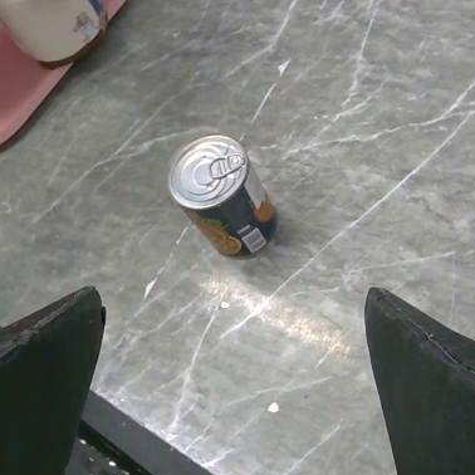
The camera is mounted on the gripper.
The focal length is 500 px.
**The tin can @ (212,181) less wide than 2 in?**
no

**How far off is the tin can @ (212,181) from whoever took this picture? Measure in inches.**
Depth: 16.2 in.

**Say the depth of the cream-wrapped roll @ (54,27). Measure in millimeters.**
About 628 mm.

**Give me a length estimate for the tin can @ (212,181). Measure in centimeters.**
About 12.0 cm.

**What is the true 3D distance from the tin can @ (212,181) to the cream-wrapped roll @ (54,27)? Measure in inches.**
15.0 in or so.

